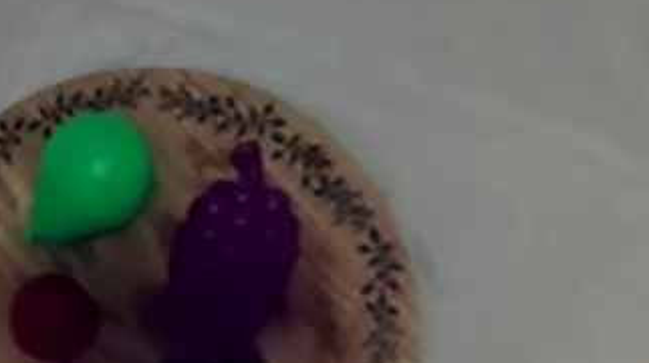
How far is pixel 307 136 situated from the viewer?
0.452m

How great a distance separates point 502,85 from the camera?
1.612 ft

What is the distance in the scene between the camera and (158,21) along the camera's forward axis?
0.480m

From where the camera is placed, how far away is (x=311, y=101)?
1.551 ft

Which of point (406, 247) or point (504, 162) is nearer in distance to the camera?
point (406, 247)

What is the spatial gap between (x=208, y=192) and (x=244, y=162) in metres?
0.038

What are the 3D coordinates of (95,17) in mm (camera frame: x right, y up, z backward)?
(-145, 106, -478)

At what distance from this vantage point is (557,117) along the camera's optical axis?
0.488m

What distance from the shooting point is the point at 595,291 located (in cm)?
45.3

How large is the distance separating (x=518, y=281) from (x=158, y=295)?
0.208 meters

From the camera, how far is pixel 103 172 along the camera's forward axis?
390mm

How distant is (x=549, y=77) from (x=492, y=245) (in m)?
0.123

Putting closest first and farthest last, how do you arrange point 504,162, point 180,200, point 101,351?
point 101,351, point 180,200, point 504,162

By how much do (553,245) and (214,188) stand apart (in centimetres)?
20.6

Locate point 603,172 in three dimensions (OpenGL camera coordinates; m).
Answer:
(0.179, 0.006, -0.480)

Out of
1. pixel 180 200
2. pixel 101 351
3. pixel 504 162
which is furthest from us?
pixel 504 162

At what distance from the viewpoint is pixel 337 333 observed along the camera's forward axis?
421 mm

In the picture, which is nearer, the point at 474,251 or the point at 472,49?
the point at 474,251

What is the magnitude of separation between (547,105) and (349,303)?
185 millimetres

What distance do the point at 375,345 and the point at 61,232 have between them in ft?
0.593

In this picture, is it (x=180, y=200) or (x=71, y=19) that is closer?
(x=180, y=200)

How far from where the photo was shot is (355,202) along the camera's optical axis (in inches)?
17.43

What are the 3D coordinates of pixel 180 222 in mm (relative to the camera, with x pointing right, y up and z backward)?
(-75, -22, -406)
